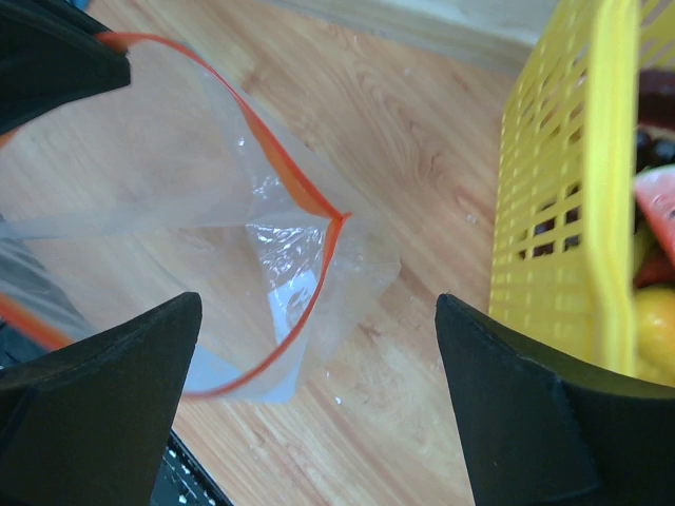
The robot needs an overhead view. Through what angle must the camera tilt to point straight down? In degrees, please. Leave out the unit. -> 6
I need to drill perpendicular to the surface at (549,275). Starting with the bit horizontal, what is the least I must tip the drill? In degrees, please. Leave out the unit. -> 7
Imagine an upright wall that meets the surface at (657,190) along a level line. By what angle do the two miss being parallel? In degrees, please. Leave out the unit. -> 63
